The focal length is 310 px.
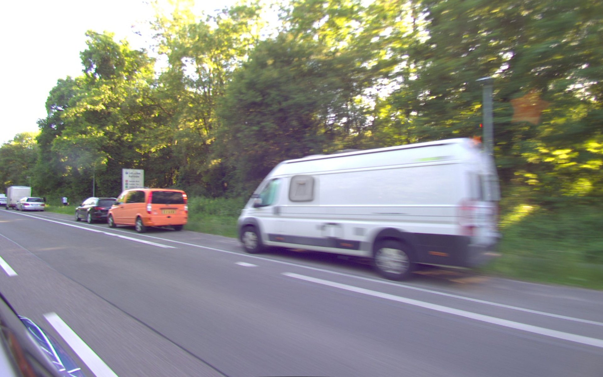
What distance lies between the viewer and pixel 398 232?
5.64 m

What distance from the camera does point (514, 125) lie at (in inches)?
461

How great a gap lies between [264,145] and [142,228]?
6279mm

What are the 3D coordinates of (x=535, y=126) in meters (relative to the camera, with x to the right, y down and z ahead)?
(8.73, -2.17, 11.43)

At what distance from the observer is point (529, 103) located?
9966mm

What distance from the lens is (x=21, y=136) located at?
74.3 m

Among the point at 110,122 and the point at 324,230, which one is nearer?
the point at 324,230

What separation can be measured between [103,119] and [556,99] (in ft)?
137

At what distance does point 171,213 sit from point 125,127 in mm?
32955

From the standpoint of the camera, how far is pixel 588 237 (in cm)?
867

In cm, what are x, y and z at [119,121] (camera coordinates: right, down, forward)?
(-1988, -724, 3517)

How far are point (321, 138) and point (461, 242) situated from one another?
1020 centimetres

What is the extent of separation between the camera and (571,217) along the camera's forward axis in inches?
374

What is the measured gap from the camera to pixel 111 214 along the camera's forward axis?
49.1 ft

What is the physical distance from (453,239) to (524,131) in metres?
9.28

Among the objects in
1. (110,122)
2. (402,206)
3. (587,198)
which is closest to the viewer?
(402,206)

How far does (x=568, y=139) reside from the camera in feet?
34.8

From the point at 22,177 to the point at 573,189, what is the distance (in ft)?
290

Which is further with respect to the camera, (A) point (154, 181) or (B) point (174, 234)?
(A) point (154, 181)

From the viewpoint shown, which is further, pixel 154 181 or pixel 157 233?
pixel 154 181

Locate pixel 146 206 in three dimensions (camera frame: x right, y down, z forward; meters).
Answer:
(-6.11, 0.75, 12.74)

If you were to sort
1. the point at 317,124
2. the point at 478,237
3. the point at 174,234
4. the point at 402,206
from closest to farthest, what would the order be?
the point at 478,237, the point at 402,206, the point at 174,234, the point at 317,124

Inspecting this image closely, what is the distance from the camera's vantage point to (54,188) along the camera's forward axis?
53386mm
